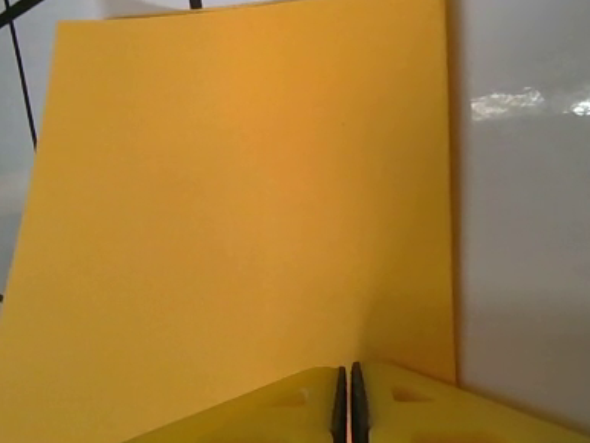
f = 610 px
What is the distance between the camera and the surface at (265, 168)?
roughly 101 mm

Camera distance of the surface at (341, 71)?
roughly 84 mm

I want to know how far the surface at (262, 156) is from the camera.
roughly 101 mm

depth of the surface at (554, 373)
roughly 71 mm

Camera distance of the surface at (344, 142)?
roughly 87 mm

Tell me the distance between the camera and the surface at (246, 49).
roughly 98 mm

